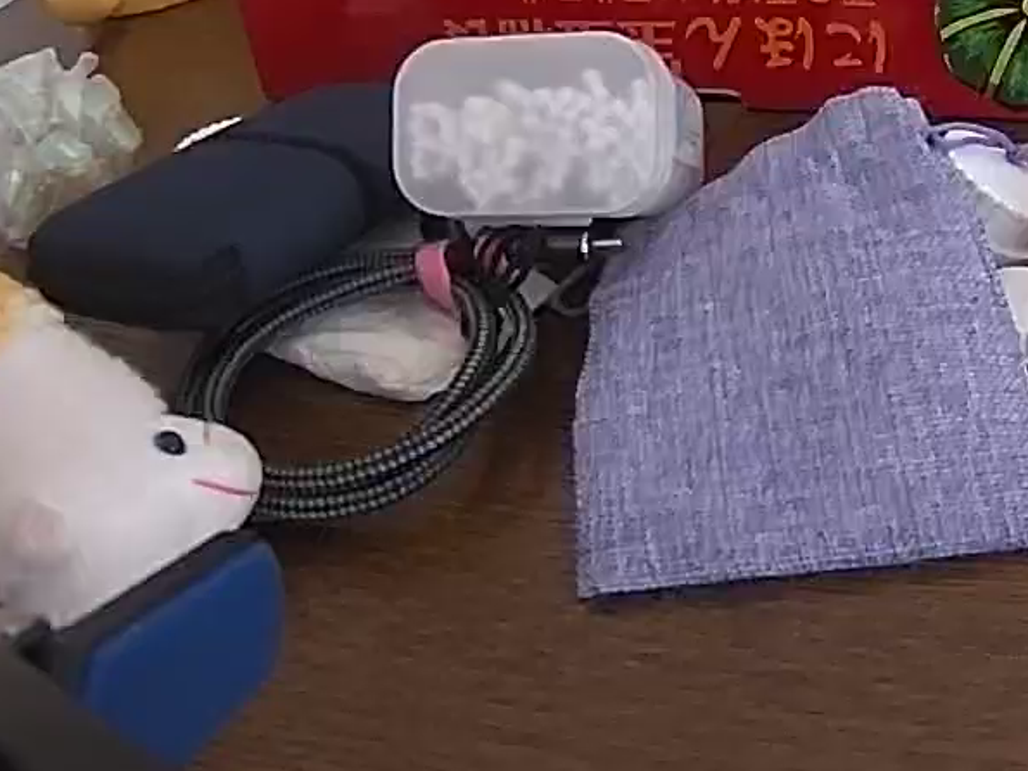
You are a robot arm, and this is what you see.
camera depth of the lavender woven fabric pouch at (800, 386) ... 27.1 centimetres
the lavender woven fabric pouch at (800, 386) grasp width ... 9.3 centimetres
